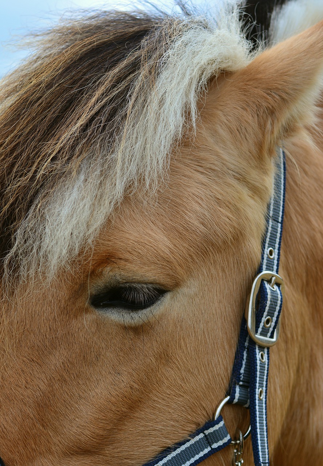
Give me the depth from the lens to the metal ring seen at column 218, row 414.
The camera is 421 millimeters from the metal ring seen at column 218, row 414.
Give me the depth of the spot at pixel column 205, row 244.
The camera is 408 millimeters from the spot at pixel column 205, row 244.
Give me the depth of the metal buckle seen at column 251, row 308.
The camera is 422 millimeters from the metal buckle seen at column 251, row 308.
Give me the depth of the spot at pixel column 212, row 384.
The camera is 421 millimeters from the spot at pixel column 212, row 384.
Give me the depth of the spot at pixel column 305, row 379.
The camera is 477 millimeters from the spot at pixel column 305, row 379.
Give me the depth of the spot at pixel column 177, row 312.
The camera is 406 millimeters from the spot at pixel column 177, row 312.
